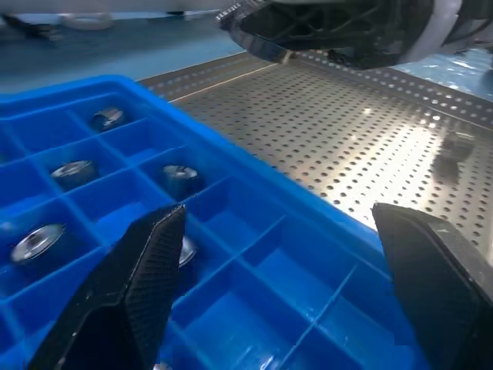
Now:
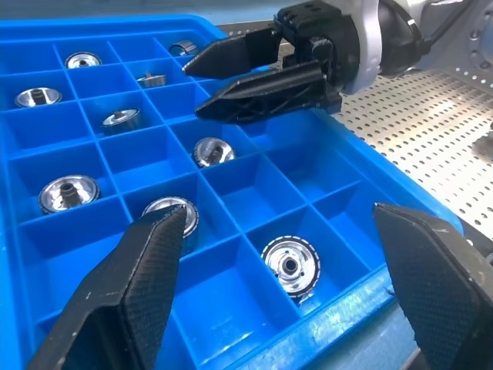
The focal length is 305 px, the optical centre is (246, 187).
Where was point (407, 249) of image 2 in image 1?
on the gripper
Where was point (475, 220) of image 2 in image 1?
hidden
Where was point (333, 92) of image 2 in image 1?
moved
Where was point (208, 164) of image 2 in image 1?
hidden
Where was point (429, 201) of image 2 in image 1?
hidden
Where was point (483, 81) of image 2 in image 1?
[414, 94]
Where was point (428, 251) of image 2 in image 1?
on the gripper
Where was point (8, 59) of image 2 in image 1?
out of view
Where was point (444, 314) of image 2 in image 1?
on the gripper
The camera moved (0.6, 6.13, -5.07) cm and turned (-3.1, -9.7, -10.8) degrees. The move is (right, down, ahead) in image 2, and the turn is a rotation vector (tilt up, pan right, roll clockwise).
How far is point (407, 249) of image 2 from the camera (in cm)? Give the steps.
In image 1: it moves with the camera, so can't triangulate
Estimated depth ≈ 8.1 cm
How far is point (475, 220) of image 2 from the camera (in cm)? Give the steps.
In image 1: hidden, so can't triangulate
Estimated depth ≈ 27.3 cm
